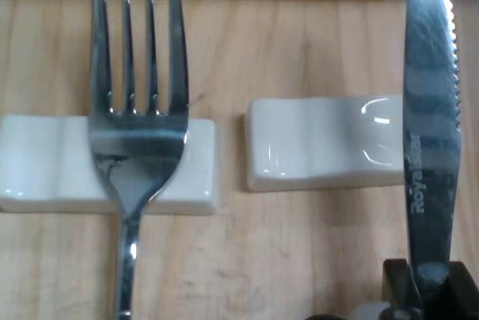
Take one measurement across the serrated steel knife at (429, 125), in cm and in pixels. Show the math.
Real size ≈ 1.4 cm
Endpoints: (403, 125), (459, 125)
Size in the image = 459 - 403 = 56 px
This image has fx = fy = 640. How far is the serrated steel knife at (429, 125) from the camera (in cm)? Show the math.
Depth = focal length × real size / size in the image = 640 × 1.4 / 56 = 16.0 cm
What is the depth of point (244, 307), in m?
0.23
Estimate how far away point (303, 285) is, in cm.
23.7
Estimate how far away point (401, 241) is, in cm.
24.5
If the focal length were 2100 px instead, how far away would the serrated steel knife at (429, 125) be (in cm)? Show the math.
Depth = focal length × real size / size in the image = 2100 × 1.4 / 56 = 52.5 cm
